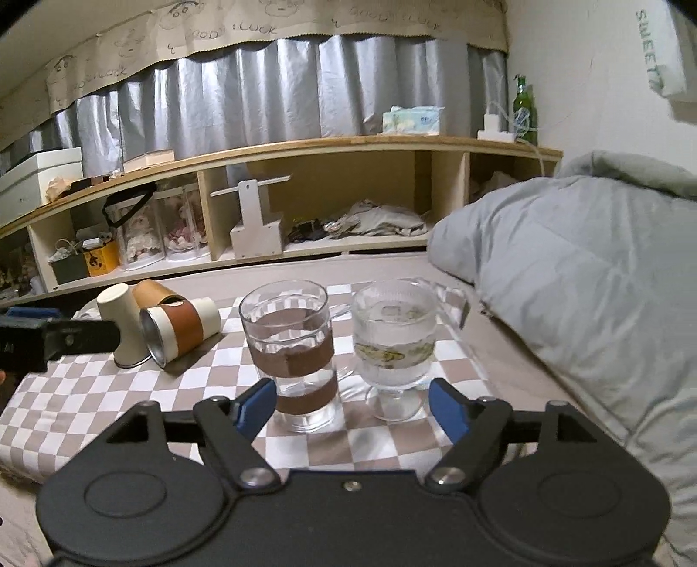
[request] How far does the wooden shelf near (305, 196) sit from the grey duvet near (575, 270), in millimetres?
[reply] roughly 836 millimetres
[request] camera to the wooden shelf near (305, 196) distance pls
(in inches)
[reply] roughly 40.6 inches
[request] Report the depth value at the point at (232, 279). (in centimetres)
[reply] roughly 75.3 centimetres
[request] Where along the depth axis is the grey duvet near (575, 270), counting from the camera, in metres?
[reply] roughly 0.396 metres
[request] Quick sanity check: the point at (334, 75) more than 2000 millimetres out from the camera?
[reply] nope
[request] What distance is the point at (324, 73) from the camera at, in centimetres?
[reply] roughly 93.1 centimetres
